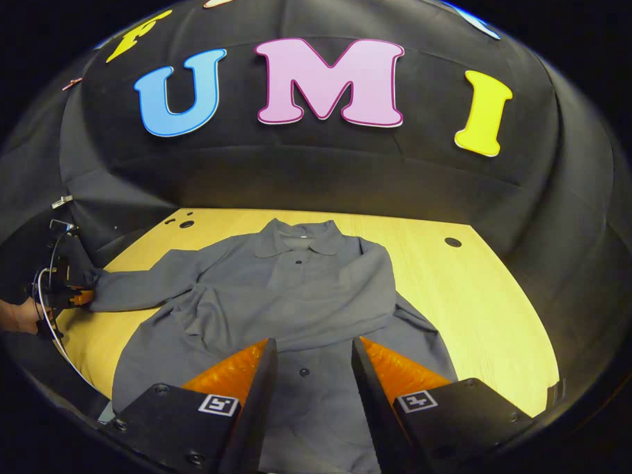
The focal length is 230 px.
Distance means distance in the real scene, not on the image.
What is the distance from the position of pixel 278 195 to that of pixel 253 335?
0.51m

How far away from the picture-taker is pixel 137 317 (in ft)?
1.04

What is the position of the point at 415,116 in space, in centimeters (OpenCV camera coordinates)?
(25.9, -35.6, 45.9)

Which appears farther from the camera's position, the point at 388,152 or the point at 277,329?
the point at 388,152

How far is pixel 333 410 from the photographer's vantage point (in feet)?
0.66

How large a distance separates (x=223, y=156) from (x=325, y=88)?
0.37 metres

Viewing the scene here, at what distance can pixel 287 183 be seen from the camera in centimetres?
66.7

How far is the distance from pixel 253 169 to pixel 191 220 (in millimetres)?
326

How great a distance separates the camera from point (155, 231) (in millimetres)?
667

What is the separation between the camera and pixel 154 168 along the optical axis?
61.8 cm

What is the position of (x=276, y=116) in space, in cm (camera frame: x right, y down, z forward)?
(-9.9, -36.0, 50.2)

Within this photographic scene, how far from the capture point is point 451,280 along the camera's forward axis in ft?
1.44

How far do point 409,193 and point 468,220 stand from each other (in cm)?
27.9

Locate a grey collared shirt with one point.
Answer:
(291, 304)

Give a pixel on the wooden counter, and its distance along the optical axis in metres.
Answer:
[486, 297], 0.376 metres

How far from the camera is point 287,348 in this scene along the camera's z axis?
28.5 centimetres

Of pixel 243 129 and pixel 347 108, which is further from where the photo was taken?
pixel 243 129

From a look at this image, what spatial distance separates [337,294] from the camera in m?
0.40

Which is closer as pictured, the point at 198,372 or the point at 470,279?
the point at 198,372

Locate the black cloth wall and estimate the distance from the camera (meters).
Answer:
(312,179), 0.647 meters
